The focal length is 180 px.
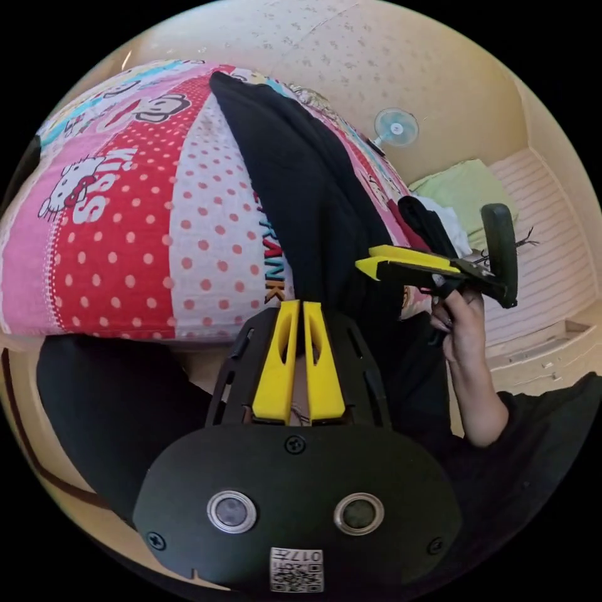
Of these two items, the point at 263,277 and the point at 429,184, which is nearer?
the point at 263,277

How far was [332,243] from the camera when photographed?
0.193m

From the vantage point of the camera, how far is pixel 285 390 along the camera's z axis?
6.9 cm

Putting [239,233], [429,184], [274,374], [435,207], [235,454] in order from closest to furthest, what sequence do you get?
[235,454]
[274,374]
[239,233]
[435,207]
[429,184]

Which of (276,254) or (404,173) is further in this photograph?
(404,173)

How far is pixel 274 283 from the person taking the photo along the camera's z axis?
16.5cm

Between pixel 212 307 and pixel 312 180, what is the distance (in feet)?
0.612

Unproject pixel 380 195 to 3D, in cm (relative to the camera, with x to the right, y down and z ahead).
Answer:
(25.4, -38.1, 49.6)

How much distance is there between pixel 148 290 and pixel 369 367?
152 mm

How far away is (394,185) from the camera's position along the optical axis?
31.14 inches

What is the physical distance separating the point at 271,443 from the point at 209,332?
126mm

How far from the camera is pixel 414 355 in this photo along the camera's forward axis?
0.424 m

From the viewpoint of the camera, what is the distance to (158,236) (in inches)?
3.93

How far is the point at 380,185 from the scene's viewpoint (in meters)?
0.559

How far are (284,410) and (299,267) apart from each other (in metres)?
0.132

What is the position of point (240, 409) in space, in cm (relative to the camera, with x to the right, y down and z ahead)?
(-2.5, 3.9, 6.0)

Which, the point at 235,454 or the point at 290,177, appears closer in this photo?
the point at 235,454

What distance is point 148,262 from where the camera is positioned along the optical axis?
9.6 centimetres

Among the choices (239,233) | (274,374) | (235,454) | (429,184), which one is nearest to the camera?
(235,454)

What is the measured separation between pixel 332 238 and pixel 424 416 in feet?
1.451

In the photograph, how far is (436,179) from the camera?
1.399 metres

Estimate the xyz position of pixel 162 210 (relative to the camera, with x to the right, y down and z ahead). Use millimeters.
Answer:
(-114, -79, 101)

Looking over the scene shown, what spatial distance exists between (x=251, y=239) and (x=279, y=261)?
0.034 m
